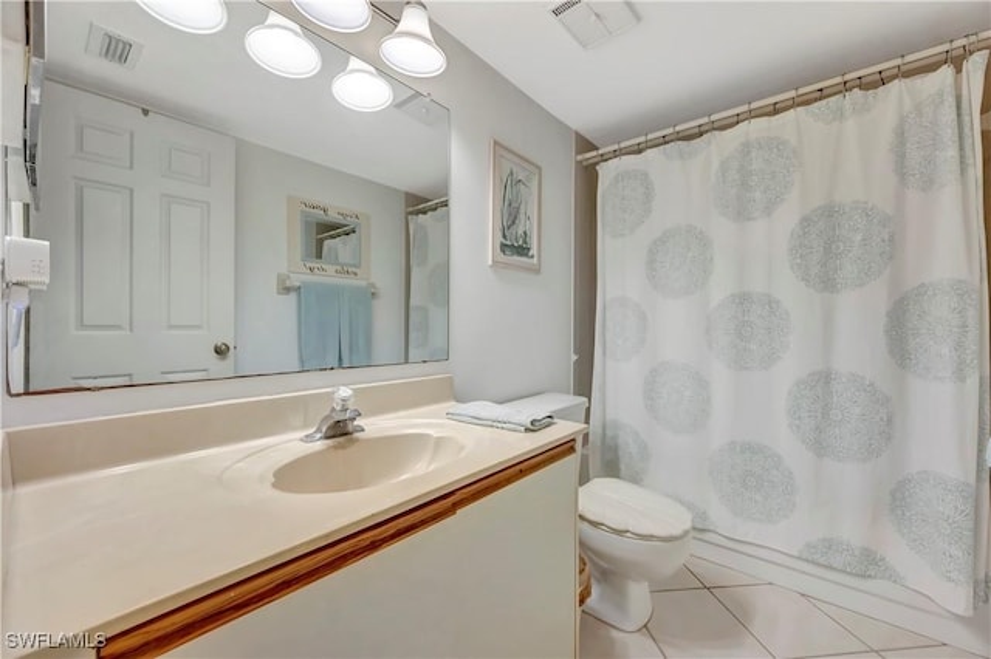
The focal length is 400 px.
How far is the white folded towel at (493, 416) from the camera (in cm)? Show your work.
Endpoints: (449, 407), (551, 424)
Physical size ≈ 27.0 cm
Apparent size = √((551 - 449)² + (424 - 407)²) = 103 px
Depth = focal length · physical size / apparent size = 400 · 27.0 / 103 = 104.9 cm
